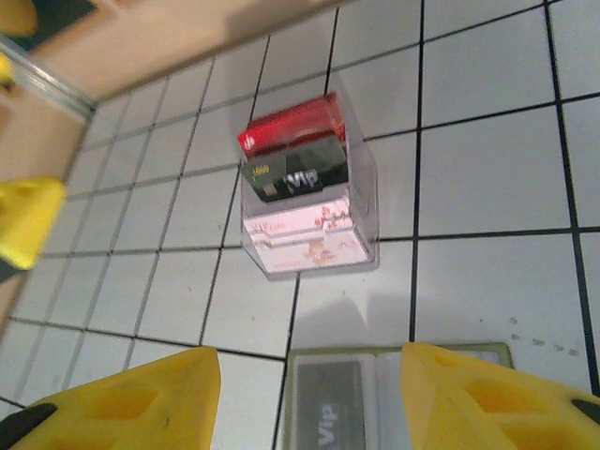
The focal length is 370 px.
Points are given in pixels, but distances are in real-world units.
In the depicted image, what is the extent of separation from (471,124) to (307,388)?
24.2 centimetres

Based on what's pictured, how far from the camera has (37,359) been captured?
1.584 ft

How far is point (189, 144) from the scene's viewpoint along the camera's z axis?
1.612ft

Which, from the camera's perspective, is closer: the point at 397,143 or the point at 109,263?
the point at 397,143

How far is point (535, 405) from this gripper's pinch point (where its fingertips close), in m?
0.05

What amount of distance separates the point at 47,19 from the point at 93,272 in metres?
0.41

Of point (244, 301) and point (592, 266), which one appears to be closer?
point (592, 266)

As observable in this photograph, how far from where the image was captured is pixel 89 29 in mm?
577

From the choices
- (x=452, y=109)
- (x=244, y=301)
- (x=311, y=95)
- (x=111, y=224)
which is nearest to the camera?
(x=452, y=109)

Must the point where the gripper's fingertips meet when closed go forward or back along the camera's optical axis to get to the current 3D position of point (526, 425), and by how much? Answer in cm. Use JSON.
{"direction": "back", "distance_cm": 3.7}

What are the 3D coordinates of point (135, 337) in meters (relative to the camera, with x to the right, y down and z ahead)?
(-0.179, 0.119, 0.401)

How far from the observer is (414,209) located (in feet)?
0.96

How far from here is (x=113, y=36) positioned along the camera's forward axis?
582 mm

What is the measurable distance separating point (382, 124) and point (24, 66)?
2.213ft

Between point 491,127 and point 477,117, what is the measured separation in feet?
0.05

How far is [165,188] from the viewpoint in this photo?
0.48 metres

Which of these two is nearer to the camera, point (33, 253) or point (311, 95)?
point (33, 253)

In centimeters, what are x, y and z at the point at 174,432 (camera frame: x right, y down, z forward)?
(-2.2, 3.6, 6.5)

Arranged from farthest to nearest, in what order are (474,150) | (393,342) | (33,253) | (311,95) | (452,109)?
(311,95)
(452,109)
(474,150)
(393,342)
(33,253)

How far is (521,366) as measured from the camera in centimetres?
21.9

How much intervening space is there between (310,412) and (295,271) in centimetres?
11.3

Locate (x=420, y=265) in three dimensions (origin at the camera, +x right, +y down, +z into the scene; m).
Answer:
(0.089, 0.027, 0.273)

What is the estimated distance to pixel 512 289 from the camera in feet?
0.78

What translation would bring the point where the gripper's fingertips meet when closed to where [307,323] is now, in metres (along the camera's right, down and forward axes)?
(0.005, 0.043, 0.209)

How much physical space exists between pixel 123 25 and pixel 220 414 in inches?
22.31

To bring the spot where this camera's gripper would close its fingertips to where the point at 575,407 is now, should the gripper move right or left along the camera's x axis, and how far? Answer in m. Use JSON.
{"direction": "right", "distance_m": 0.043}

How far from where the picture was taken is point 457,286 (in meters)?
0.25
